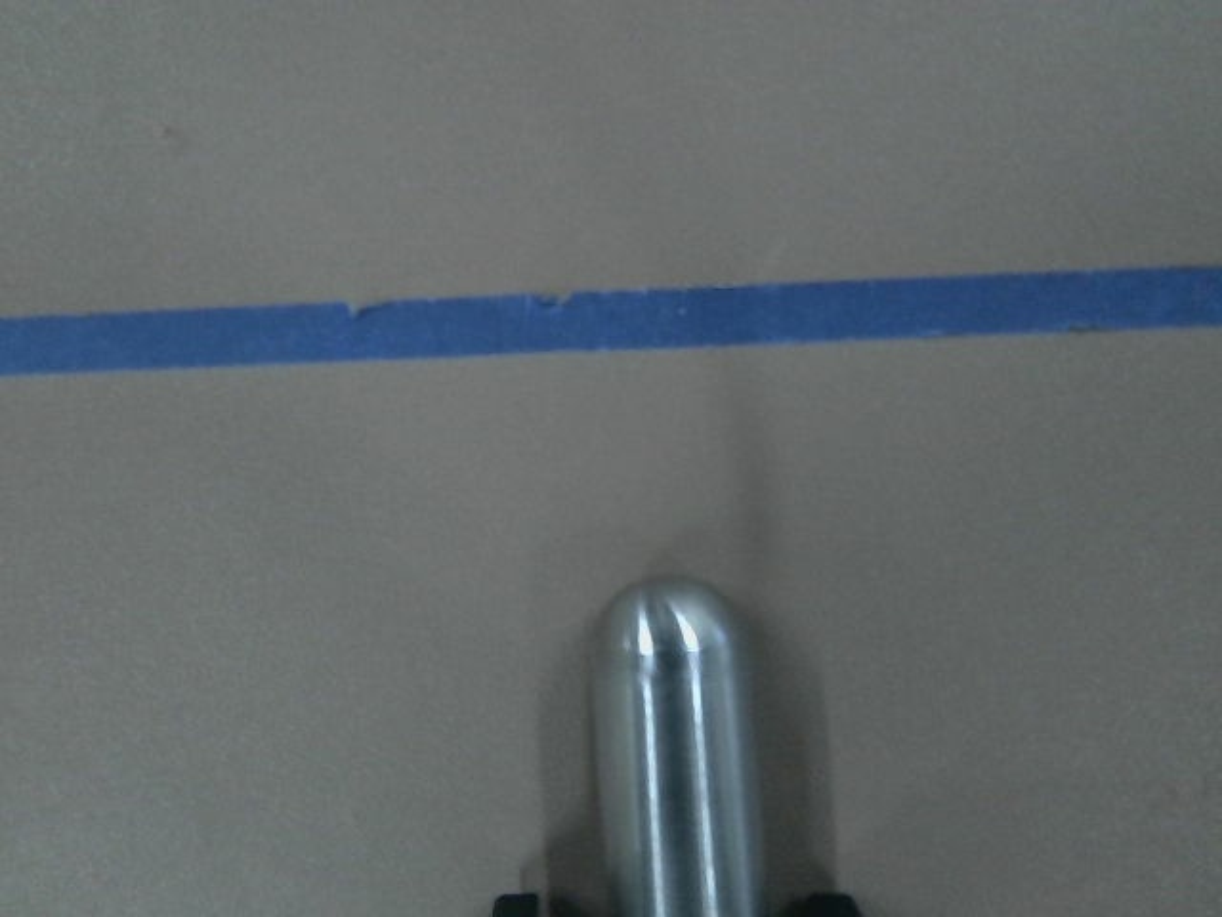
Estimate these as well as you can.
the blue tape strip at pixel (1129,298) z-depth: 14 centimeters.
